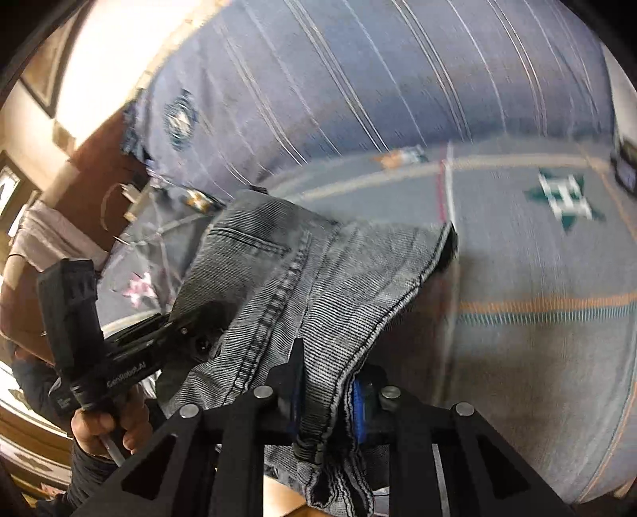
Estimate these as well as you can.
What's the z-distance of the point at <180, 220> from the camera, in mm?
Seen from the camera, the point at <180, 220> lies at a depth of 496 mm.

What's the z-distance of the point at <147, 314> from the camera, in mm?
Seen from the camera, the point at <147, 314> lies at a depth of 405 mm.

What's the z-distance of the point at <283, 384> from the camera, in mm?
Seen from the camera, the point at <283, 384> lies at a depth of 86 mm.

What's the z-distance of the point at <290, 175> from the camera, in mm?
Seen from the camera, the point at <290, 175> lies at a depth of 436 mm.

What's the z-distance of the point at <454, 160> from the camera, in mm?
Seen from the camera, the point at <454, 160> lies at a depth of 262 mm.

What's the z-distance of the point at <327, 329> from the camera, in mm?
Seen from the camera, the point at <327, 329> lies at a depth of 116 mm.

